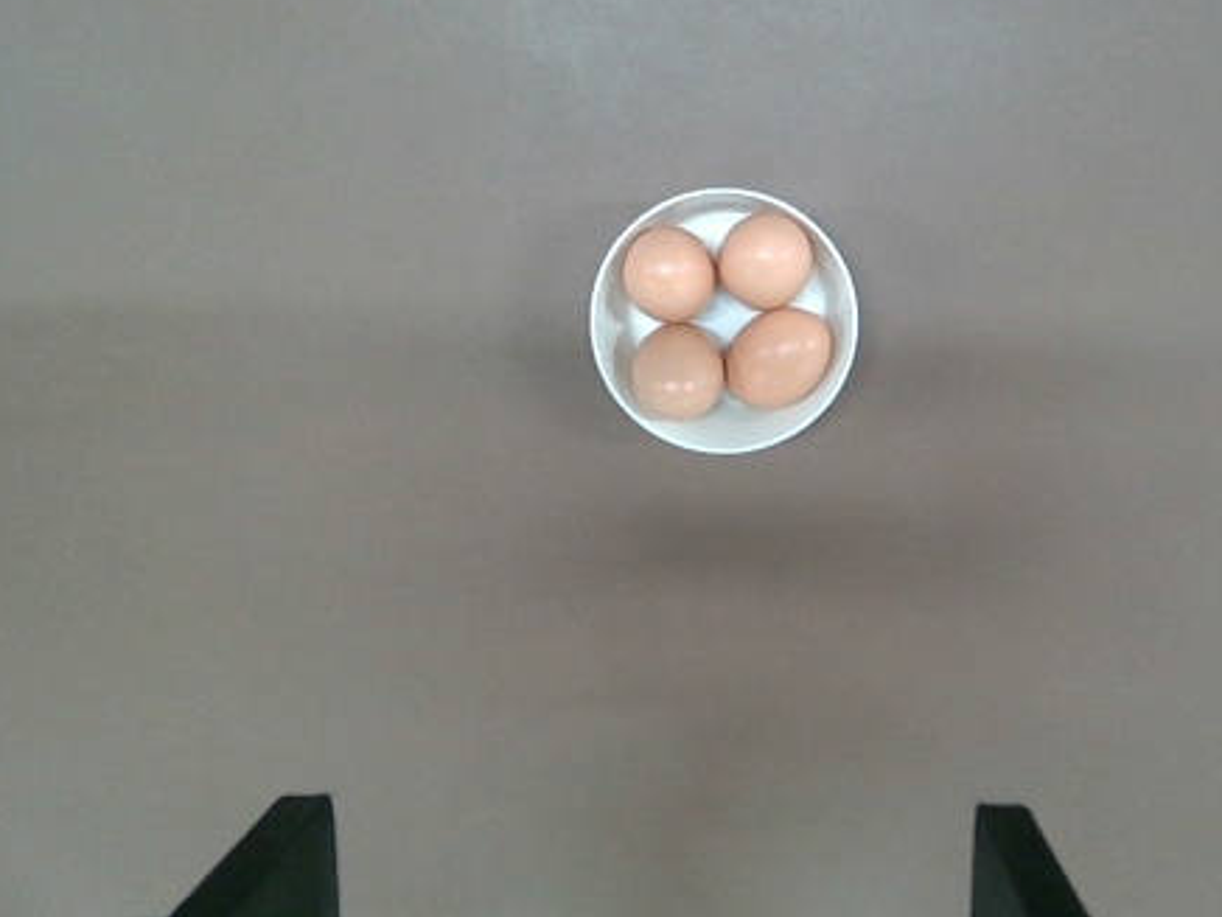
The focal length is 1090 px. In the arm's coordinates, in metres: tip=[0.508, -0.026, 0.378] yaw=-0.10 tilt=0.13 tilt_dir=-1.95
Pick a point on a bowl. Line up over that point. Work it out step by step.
Bowl: at (738, 427)
Where the gripper would land: (730, 381)
Gap right in the image: about 0.003 m
Gap up in the image: about -0.022 m
Image right, in the arm's axes = (cos(yaw), sin(yaw)) = (cos(-0.10), sin(-0.10)) = (0.995, -0.100)
Image up, in the arm's axes = (-sin(yaw), cos(yaw)) = (0.100, 0.995)
Move = gap right * image right + gap up * image up = 0.003 * (0.995, -0.100) + (-0.022) * (0.100, 0.995) = (0.001, -0.022) m
Goal = tip + move = (0.508, -0.026) + (0.001, -0.022) = (0.509, -0.048) m
Length of the move = sqrt(0.001^2 + (-0.022)^2) = 0.022 m
Already lined up (within 0.02 m)? 0.022 >= 0.02, so no
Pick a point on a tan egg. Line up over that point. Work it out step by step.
Tan egg: at (676, 377)
Where the gripper would land: (730, 381)
Gap right in the image: about -0.024 m
Gap up in the image: about 0.005 m
Image right, in the arm's axes = (cos(yaw), sin(yaw)) = (cos(-0.10), sin(-0.10)) = (0.995, -0.100)
Image up, in the arm's axes = (-sin(yaw), cos(yaw)) = (0.100, 0.995)
Move = gap right * image right + gap up * image up = -0.024 * (0.995, -0.100) + 0.005 * (0.100, 0.995) = (-0.023, 0.007) m
Goal = tip + move = (0.508, -0.026) + (-0.023, 0.007) = (0.485, -0.019) m
Length of the move = sqrt((-0.023)^2 + 0.007^2) = 0.024 m
Already lined up (within 0.02 m)? 0.024 >= 0.02, so no
